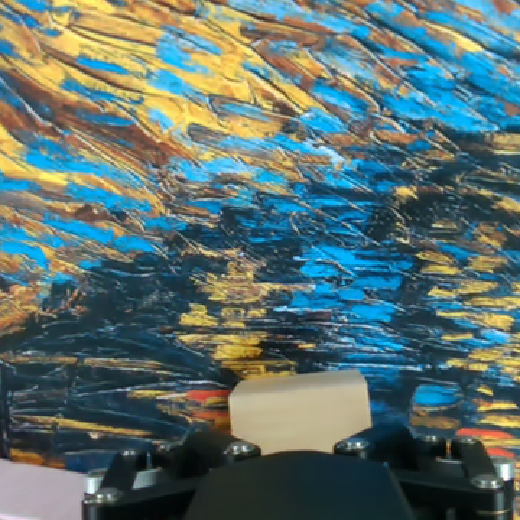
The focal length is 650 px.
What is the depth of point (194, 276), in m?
0.338
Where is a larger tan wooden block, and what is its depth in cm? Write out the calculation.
Pixel: (298, 412)
Endpoints: (232, 421), (368, 407)
Size in the image = √((368 − 232)² + (421 − 407)²) = 137 px
Actual size ≈ 5.9 cm
Distance = focal length × actual size ÷ size in the image = 650 × 5.9 ÷ 137 = 28.0 cm
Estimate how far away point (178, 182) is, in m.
0.339
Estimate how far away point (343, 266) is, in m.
0.334
